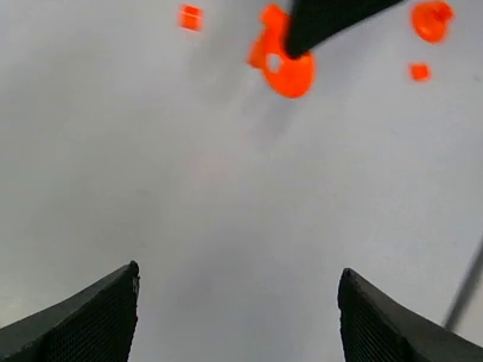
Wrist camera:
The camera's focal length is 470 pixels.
If the small orange lego located at (191,16) were moved halfway toward the orange curved lego located at (288,75), would it then be right of the orange curved lego located at (288,75) in the camera's view? no
Which way would a fan aimed from the orange curved lego located at (288,75) at the small orange lego located at (191,16) push the air, left or right as seen by the camera? left
